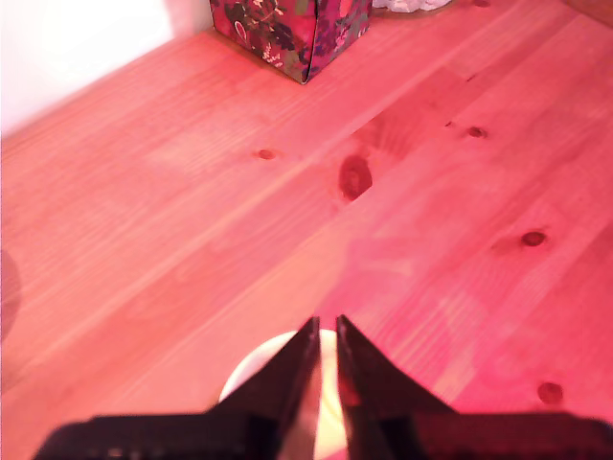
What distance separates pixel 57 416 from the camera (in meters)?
0.250

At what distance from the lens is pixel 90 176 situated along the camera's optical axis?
333mm

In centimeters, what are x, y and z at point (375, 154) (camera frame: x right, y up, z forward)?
(5.3, 6.3, 34.6)

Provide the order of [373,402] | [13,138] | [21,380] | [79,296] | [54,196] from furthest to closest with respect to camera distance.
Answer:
1. [13,138]
2. [54,196]
3. [79,296]
4. [21,380]
5. [373,402]

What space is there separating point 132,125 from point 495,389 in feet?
1.085

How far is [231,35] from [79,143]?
0.166 meters

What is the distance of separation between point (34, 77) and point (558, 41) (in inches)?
18.23

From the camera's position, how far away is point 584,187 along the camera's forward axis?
0.330 meters

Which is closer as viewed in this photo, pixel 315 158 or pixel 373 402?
pixel 373 402

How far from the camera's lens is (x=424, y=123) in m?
0.362

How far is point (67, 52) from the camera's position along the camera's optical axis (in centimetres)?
34.9

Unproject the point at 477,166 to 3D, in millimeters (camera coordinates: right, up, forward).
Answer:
(132, 53, 340)

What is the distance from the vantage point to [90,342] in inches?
10.69

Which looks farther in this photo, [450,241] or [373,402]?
[450,241]

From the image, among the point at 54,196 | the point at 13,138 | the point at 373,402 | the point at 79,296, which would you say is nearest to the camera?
the point at 373,402

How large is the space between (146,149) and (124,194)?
0.043 metres

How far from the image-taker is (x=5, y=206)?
0.319m

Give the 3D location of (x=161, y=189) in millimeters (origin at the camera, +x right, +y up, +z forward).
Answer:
(-112, 34, 328)

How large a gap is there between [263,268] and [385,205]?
0.335 feet

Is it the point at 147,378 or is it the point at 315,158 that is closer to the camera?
the point at 147,378

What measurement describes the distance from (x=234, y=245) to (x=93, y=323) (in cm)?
10.2

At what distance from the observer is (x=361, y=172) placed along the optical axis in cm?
33.7

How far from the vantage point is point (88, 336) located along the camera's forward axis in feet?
0.896
